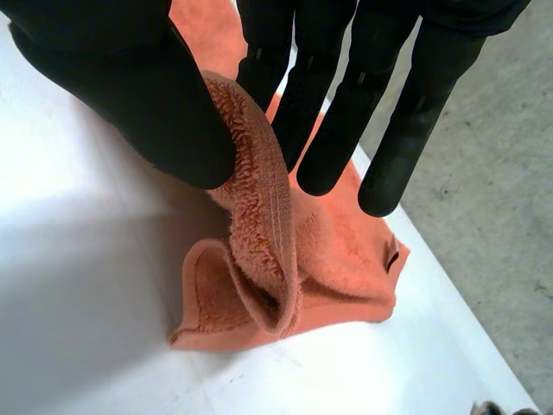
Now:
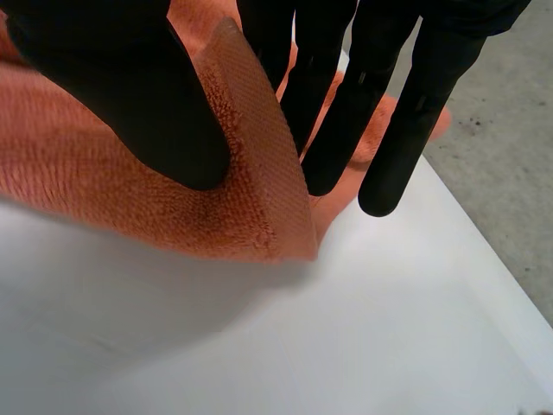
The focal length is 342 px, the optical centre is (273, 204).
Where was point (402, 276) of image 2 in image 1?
[403, 314]
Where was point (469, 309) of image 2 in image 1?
[442, 335]
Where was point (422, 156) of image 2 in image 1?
[404, 212]
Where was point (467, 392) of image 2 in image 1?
[444, 389]
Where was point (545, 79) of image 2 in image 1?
[492, 167]
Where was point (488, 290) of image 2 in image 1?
[453, 320]
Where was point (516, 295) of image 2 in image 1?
[471, 322]
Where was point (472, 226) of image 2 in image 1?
[440, 269]
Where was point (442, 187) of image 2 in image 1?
[419, 238]
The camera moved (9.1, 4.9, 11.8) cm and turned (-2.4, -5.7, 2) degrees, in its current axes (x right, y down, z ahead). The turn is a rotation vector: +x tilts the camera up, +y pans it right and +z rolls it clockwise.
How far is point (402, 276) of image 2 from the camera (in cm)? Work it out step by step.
Match in image 1: (403, 314)
Lens distortion: small
Corrected for the turn = (403, 314) rotated by (2.4, 5.7, -2) degrees = (445, 298)
Parallax in x = 445 − 402 = 43 px
Pixels from centre = 445 − 273 = 172 px
Depth = (focal length × move right − pixels from centre × move ahead) ÷ parallax = (342 × 9.1 − 172 × 11.8) ÷ 43 = (3112.2 − 2029.6) ÷ 43 = 1082.6 ÷ 43 = 25.2 cm
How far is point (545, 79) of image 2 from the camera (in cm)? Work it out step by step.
Match in image 1: (492, 167)
Lens distortion: small
Corrected for the turn = (492, 167) rotated by (2.4, 5.7, -2) degrees = (543, 140)
Parallax in y = 140 − 79 = 61 px
Pixels from centre = 140 − 204 = -64 px
Depth = (focal length × move down − pixels from centre × move ahead) ÷ parallax = (342 × 4.9 − (-64) × 11.8) ÷ 61 = (1675.8 − (-755.2)) ÷ 61 = 2431 ÷ 61 = 39.9 cm
